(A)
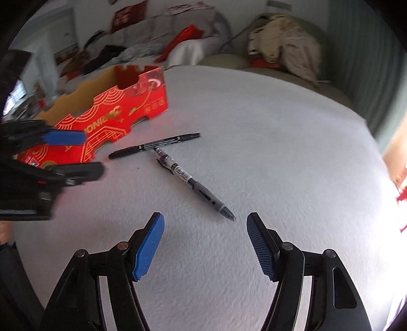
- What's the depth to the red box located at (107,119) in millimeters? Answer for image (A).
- Approximately 192 mm.
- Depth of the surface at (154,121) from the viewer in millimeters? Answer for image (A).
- Approximately 260 mm.
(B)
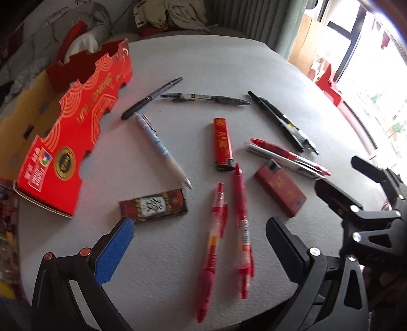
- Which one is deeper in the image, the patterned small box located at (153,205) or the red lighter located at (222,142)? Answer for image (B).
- The red lighter.
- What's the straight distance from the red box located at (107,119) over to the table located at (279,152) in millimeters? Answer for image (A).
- Approximately 261 mm.
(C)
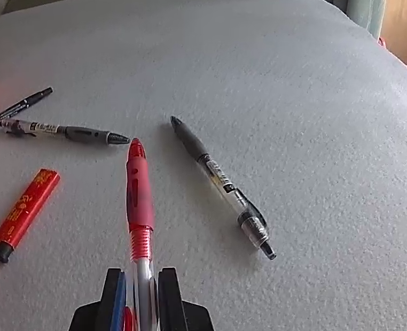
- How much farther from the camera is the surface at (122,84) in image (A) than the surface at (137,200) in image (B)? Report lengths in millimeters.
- 190 mm.
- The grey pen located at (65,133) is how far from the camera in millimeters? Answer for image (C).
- Approximately 252 mm.
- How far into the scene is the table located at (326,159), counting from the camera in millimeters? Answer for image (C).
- Approximately 244 mm.
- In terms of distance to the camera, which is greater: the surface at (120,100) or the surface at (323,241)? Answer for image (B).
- The surface at (120,100).
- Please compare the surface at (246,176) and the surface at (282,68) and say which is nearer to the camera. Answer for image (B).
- The surface at (246,176).
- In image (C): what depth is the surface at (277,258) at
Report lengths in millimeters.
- Approximately 185 mm.
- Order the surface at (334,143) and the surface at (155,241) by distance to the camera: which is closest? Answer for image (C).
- The surface at (155,241).
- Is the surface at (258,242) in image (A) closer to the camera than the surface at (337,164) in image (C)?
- Yes.
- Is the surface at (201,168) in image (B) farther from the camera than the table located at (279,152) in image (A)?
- No.
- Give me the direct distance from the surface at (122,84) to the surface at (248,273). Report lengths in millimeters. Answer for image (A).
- Approximately 475 mm.
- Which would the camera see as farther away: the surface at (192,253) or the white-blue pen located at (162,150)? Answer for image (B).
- The white-blue pen located at (162,150).
